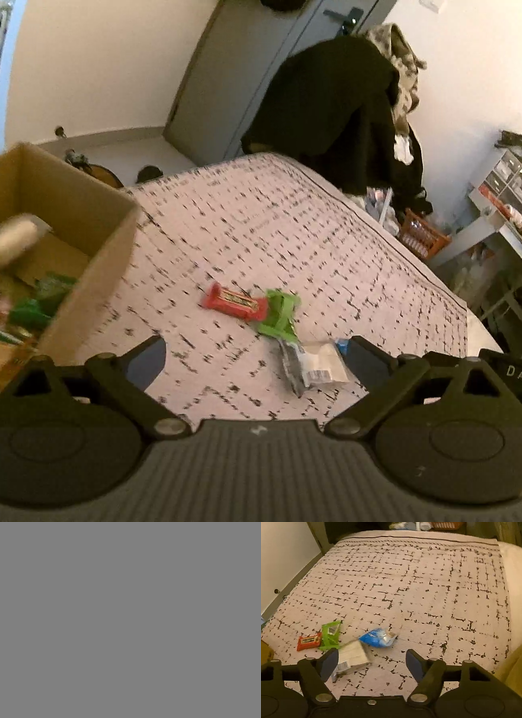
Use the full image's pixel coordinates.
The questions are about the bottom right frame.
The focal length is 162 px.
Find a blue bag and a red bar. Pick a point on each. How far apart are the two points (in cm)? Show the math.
Blue bag: at (378, 639), depth ≈ 25.2 cm
Red bar: at (309, 640), depth ≈ 30.9 cm
Gap across the image ≈ 13.9 cm
Depth gap = 30.9 - 25.2 = 5.7 cm
Straight-line distance = sqrt(gap across the image^2 + depth gap^2) = sqrt(13.9^2 + 5.7^2) = 15.0 cm
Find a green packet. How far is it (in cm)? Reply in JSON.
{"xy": [330, 635], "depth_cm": 29.7}
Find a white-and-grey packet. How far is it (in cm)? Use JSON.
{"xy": [351, 656], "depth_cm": 24.9}
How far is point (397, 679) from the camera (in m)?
0.217
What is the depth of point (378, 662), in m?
0.249
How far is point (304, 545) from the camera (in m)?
1.375
